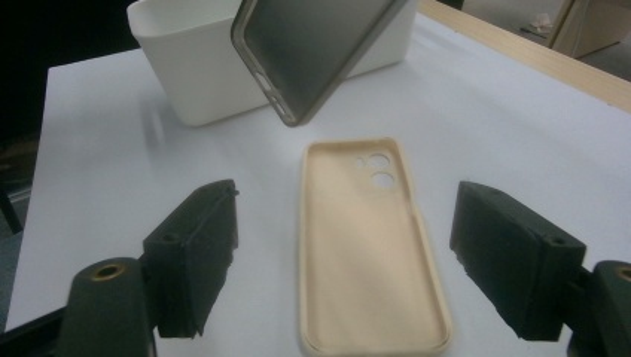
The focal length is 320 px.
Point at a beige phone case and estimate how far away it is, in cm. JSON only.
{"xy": [374, 308], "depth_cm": 18.8}
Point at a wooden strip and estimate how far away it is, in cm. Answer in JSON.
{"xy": [593, 81], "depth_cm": 36.8}
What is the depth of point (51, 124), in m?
0.337
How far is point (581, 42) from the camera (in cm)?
155.2
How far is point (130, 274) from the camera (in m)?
0.063
